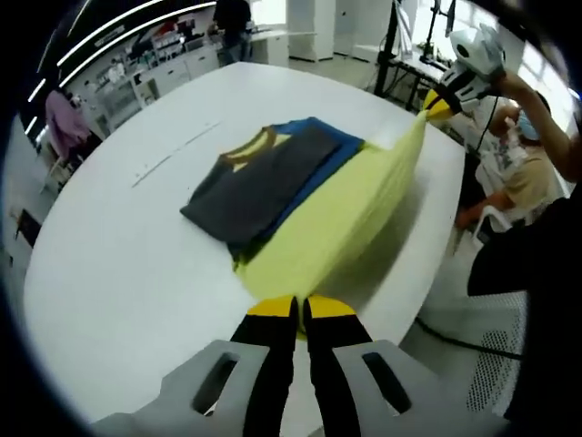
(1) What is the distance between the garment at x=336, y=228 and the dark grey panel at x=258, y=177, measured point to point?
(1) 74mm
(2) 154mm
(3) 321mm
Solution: 2
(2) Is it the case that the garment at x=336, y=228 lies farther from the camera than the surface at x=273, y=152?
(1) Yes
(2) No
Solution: 2
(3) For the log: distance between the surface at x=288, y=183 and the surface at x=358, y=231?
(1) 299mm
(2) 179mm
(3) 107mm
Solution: 2
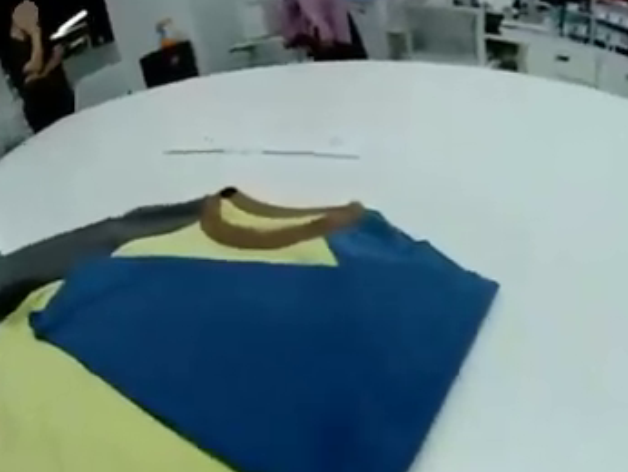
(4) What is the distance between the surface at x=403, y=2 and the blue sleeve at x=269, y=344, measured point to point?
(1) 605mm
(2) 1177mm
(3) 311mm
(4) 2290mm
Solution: 4
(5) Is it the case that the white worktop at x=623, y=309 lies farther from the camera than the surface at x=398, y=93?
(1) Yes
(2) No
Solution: 2
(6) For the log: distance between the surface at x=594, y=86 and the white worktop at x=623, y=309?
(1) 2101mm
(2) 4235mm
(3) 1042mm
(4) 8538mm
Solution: 1
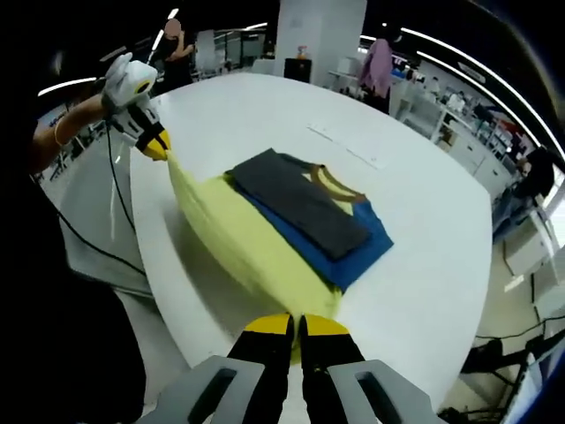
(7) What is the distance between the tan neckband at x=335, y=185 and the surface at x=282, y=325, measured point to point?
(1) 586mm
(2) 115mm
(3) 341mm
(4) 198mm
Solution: 3
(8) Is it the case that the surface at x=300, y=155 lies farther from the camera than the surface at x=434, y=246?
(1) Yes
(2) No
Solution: 1
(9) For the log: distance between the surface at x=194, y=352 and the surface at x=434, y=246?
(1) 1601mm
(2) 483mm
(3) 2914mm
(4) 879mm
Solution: 2
